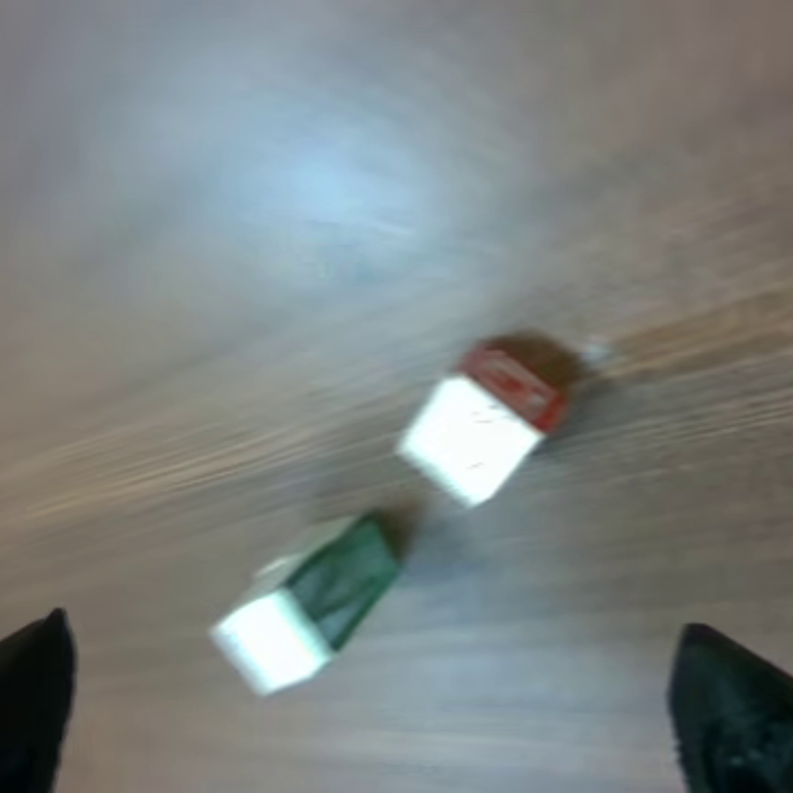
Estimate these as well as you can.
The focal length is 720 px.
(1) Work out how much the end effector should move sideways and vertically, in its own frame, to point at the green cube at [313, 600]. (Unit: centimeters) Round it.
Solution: 2 centimetres left, then 9 centimetres down
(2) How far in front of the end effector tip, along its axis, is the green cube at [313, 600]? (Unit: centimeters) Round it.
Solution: 11 centimetres
